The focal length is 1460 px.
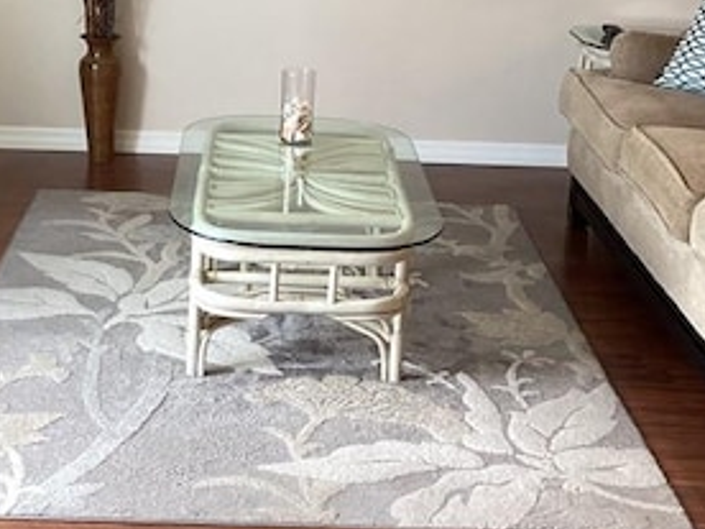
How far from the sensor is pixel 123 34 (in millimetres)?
5201

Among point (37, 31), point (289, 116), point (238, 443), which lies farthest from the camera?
point (37, 31)

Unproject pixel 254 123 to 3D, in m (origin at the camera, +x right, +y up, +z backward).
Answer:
(-0.27, 0.39, -4.04)

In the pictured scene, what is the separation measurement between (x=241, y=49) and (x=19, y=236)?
4.18 feet

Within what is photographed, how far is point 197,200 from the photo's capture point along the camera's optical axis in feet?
11.0

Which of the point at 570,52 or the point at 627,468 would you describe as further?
the point at 570,52

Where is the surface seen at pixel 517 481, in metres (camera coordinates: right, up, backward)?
(0.33, -0.44, -3.00)

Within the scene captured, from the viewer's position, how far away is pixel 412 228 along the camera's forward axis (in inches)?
128

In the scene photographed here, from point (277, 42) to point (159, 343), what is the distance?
1923 millimetres

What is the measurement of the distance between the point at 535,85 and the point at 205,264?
88.8 inches

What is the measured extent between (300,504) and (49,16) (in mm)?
2861

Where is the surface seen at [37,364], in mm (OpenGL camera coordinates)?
(-739, -233, -3422)

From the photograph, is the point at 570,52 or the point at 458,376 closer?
the point at 458,376

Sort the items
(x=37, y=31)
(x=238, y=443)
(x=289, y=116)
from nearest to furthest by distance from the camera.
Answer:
(x=238, y=443), (x=289, y=116), (x=37, y=31)

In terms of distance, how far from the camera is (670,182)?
348cm

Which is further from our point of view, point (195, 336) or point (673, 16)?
point (673, 16)

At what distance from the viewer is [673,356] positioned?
371 centimetres

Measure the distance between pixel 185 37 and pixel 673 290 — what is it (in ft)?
7.68

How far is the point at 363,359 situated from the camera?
11.6 feet

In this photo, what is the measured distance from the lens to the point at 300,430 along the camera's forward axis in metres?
3.15

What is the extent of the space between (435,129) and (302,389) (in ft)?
7.15

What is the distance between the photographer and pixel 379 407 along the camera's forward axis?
3289 millimetres

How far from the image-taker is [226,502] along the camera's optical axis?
2.84 meters
